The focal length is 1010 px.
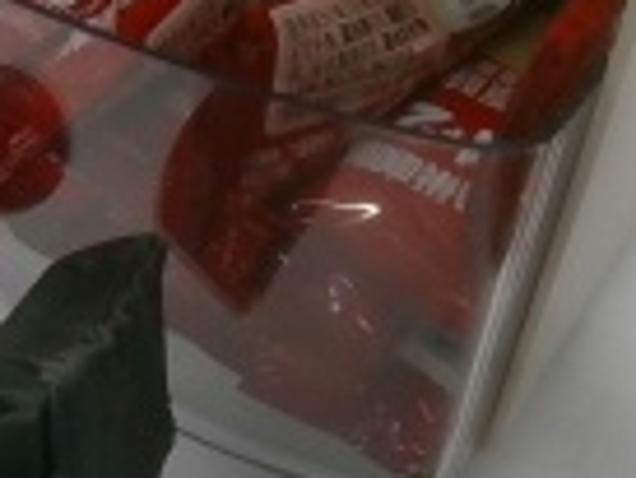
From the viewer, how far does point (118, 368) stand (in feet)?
0.257

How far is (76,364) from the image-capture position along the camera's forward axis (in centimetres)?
7.2

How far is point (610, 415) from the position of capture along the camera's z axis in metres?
0.162

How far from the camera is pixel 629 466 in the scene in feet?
0.510

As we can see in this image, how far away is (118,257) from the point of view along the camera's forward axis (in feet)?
0.296
